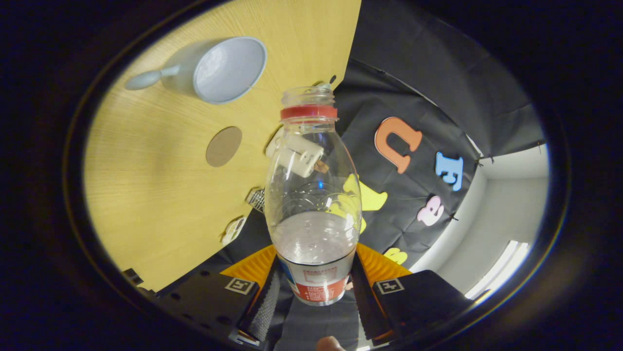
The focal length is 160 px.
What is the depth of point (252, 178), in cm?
60.9
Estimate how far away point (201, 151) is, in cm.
25.6
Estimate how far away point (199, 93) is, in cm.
10.6
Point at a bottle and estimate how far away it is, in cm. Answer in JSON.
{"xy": [312, 193], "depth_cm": 8.6}
